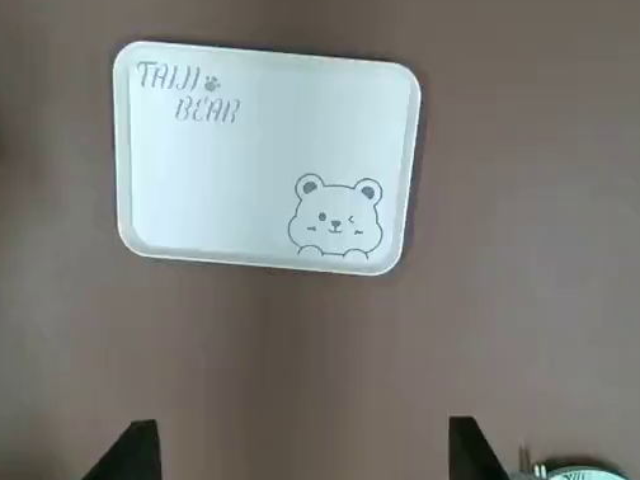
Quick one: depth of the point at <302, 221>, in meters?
0.537 meters

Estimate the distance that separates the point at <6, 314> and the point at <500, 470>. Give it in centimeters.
62.8 centimeters

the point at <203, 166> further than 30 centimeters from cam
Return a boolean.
true

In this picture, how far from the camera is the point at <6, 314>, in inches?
22.9 inches

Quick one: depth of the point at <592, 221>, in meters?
0.523 meters

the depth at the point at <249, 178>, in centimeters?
52.8 centimeters

